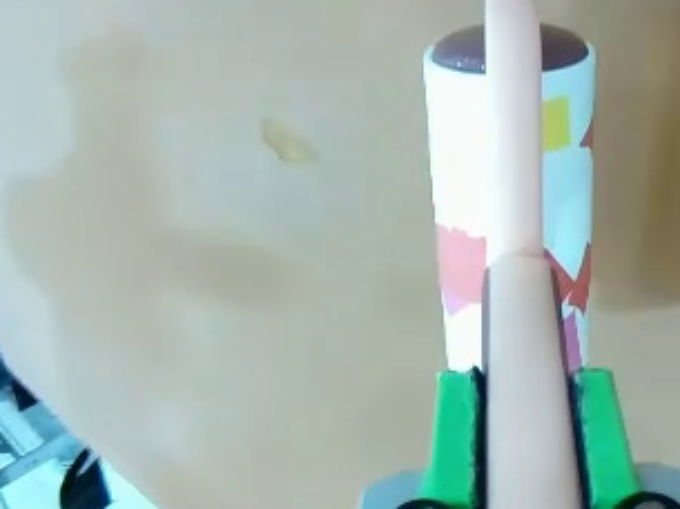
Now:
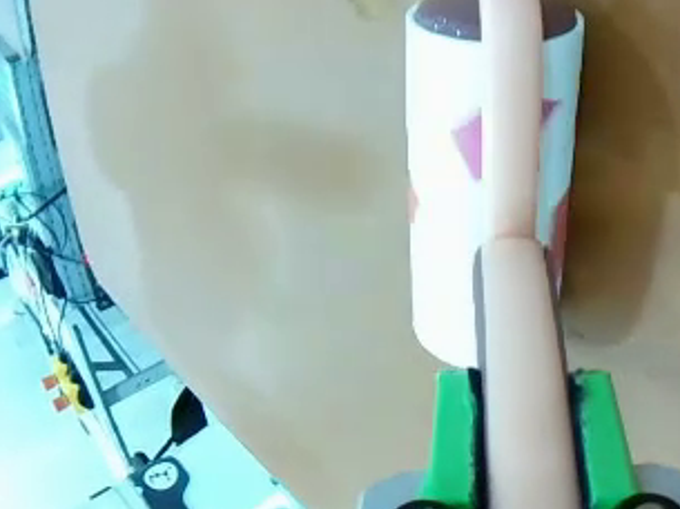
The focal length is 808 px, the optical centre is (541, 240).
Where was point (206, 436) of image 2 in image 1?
[118, 508]
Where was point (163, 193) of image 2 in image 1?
[87, 290]
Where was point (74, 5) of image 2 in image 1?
out of view
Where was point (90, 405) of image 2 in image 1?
out of view
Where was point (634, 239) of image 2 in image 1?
hidden
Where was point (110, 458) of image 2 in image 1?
out of view
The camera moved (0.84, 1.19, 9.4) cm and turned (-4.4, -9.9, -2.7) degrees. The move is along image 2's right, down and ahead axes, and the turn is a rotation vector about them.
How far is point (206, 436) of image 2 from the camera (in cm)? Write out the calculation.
In image 1: (118, 508)
Lens distortion: too large to triangulate
Depth ≈ 79.0 cm
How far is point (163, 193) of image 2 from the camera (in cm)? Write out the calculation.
In image 1: (87, 290)
Lens distortion: too large to triangulate
Depth ≈ 49.6 cm
